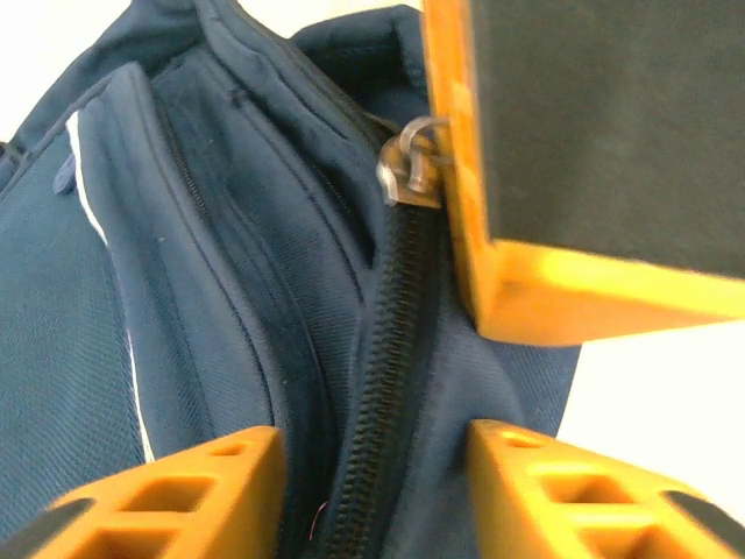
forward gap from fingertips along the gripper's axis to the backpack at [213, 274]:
0.054 m
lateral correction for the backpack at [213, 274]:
left
